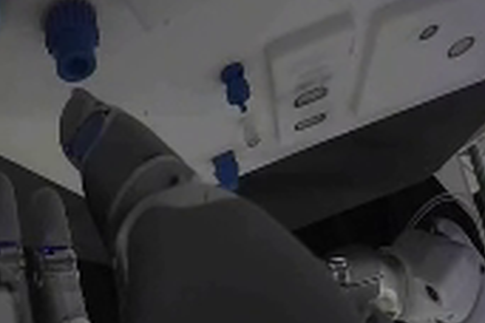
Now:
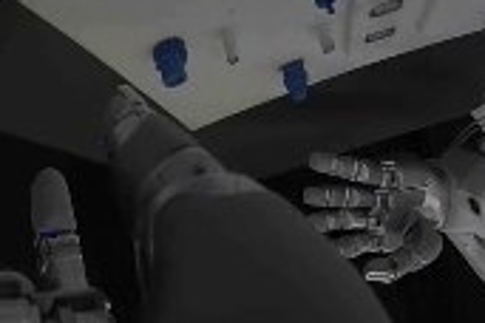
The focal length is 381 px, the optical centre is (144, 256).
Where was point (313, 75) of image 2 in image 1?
[245, 165]
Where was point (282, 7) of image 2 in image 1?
[199, 104]
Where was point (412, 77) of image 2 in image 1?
[357, 156]
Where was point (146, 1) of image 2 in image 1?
[50, 112]
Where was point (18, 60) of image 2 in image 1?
out of view
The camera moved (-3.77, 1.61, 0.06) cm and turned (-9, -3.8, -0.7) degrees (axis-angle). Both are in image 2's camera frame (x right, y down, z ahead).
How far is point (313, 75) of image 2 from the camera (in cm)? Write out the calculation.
Match in image 1: (245, 165)
Lens distortion: too large to triangulate
Depth by eye ≈ 31.8 cm
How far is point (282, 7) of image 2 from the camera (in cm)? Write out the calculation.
Match in image 1: (199, 104)
Lens distortion: too large to triangulate
Depth by eye ≈ 21.3 cm
